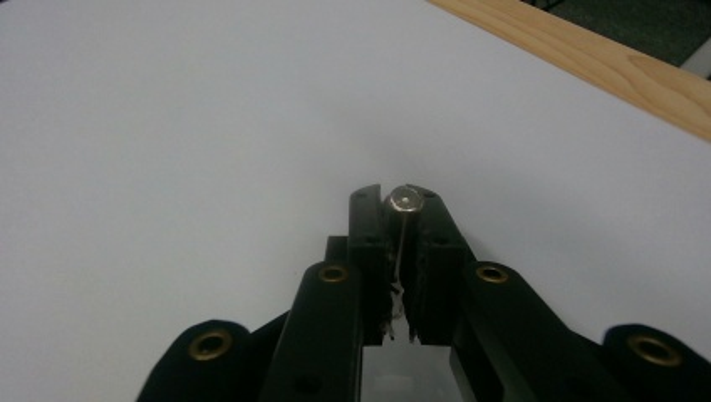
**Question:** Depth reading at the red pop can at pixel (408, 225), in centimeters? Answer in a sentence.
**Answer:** The camera can't see the red pop can from here.

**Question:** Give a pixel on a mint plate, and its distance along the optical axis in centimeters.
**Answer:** I can't answer that: there isn't a mint plate in the photo.

